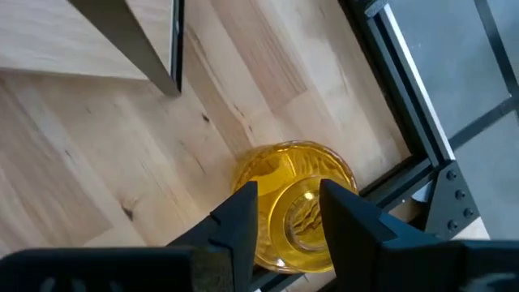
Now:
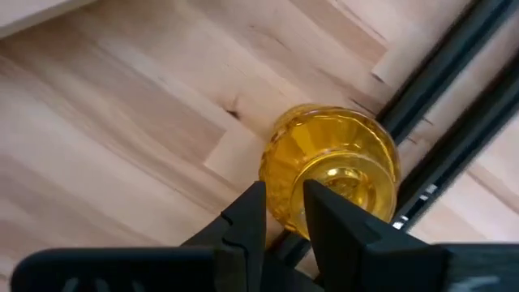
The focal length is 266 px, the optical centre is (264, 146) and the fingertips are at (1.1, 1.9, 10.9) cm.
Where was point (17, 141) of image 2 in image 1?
out of view
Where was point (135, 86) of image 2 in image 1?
[34, 150]
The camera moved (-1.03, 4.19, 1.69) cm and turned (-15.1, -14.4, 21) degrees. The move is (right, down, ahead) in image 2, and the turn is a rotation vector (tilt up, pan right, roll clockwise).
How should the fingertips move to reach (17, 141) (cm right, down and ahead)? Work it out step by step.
Same point in image 1: out of view, so can't triangulate
Depth ≈ 19.3 cm
Right of the camera ≈ -18.2 cm
Down from the camera ≈ -0.4 cm
Offset = (right, down, depth) − fingertips = (-18.2, -0.4, 19.3) − (1.1, 1.9, 10.9) = (-19.3, -2.3, 8.4) cm
Between the fingers? no
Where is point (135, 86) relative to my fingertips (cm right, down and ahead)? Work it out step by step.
Same point in image 1: (34, 150)
Lens distortion: small
Corrected for the turn = (34, 150) rotated by (15.1, 14.4, -21) degrees = (133, 144)
Shift in y = 144 − 86 = 58 px
Pixels from centre = 144 − 146 = -2 px
Depth = (focal length × move down − pixels from centre × move ahead) / shift = (266 × 4.19 − (-2) × 1.69) / 58 = (1114.54 − (-3.38)) / 58 = 1117.92 / 58 = 19.3 cm
Right of the camera ≈ -9.5 cm
Down from the camera ≈ -4.4 cm
Offset = (right, down, depth) − fingertips = (-9.5, -4.4, 19.3) − (1.1, 1.9, 10.9) = (-10.6, -6.3, 8.4) cm
Between the fingers? no
